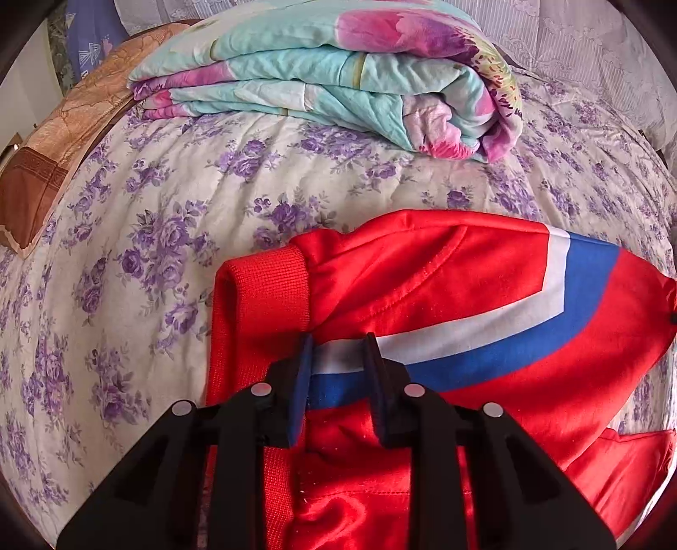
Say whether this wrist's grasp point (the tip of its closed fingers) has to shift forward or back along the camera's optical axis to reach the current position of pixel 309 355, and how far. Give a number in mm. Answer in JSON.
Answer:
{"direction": "back", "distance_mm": 29}

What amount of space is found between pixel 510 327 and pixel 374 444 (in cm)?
9.3

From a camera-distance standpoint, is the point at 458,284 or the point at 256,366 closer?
the point at 256,366

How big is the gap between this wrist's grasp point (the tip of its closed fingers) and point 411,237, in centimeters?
6.8

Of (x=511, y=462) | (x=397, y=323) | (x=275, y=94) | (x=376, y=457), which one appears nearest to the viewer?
(x=511, y=462)

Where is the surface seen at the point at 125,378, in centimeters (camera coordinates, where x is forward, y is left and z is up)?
(10.3, 11.9, -5.7)

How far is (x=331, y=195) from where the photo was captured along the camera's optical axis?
0.527ft

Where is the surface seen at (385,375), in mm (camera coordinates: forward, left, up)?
(83, -17, -33)

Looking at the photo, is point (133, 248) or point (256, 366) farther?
point (133, 248)

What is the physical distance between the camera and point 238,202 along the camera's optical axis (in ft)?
0.51

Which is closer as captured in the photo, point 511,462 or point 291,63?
point 511,462

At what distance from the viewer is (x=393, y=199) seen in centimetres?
16.0

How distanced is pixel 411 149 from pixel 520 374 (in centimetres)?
17.4

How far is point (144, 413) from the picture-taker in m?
0.10

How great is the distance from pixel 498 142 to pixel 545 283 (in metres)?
0.12

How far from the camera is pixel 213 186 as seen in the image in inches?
6.31

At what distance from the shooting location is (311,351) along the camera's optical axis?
10.8 cm

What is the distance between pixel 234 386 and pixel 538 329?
16.5 cm

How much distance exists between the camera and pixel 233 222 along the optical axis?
14.8 cm

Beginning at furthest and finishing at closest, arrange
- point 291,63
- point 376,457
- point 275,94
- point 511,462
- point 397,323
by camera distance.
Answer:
point 275,94 > point 291,63 > point 397,323 > point 376,457 > point 511,462

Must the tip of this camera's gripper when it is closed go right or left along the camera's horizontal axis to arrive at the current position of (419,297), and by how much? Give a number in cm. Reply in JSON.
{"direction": "right", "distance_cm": 4.1}

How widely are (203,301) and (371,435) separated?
0.349 feet

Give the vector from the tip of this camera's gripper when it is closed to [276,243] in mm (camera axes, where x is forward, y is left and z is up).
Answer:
(13, 34, 54)

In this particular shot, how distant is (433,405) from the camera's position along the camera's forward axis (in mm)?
67

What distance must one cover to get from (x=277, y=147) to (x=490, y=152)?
176mm

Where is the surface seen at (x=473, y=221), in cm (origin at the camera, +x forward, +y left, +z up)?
(13.8, -8.2, 3.3)

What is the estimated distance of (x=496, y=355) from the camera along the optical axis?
11.0 cm
